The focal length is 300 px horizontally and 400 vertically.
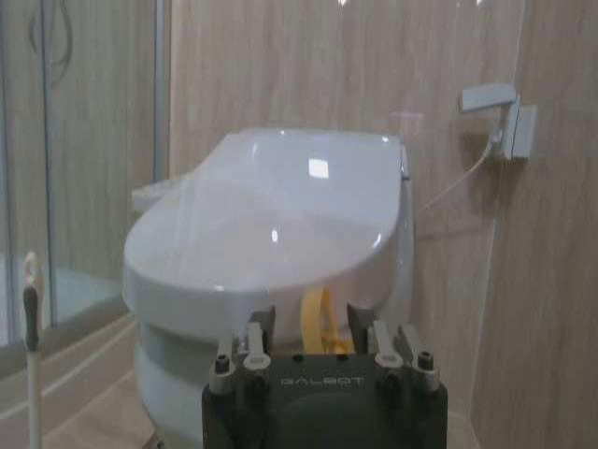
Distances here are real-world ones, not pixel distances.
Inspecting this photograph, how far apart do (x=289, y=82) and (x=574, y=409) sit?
86.9cm

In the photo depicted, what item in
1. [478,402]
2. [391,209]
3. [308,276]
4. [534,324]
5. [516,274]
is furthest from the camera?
[478,402]

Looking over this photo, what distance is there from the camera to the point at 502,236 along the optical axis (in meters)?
0.772

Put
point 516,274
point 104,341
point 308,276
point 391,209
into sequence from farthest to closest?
1. point 104,341
2. point 516,274
3. point 391,209
4. point 308,276

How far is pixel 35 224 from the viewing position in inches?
28.46

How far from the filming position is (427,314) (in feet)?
2.865

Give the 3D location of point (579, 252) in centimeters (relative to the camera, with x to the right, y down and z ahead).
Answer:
(45.4, 2.8, 48.7)

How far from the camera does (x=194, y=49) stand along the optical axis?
1.013 meters

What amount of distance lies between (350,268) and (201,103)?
0.905 meters

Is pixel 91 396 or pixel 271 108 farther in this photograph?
pixel 271 108

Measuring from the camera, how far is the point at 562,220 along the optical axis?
542mm

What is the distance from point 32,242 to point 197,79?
582 millimetres

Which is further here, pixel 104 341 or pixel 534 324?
pixel 104 341

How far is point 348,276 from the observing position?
270mm

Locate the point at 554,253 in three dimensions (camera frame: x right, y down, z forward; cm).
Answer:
(46.9, 3.4, 55.3)

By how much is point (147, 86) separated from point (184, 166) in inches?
9.17

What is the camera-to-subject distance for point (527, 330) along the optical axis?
0.613 metres

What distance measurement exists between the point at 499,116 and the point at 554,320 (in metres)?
0.391

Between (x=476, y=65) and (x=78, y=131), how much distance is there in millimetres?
1083

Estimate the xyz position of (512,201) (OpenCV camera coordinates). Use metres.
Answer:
(0.524, -0.052, 0.744)

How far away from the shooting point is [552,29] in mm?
639

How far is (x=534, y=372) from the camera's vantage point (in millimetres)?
572

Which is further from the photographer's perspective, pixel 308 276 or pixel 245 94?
pixel 245 94
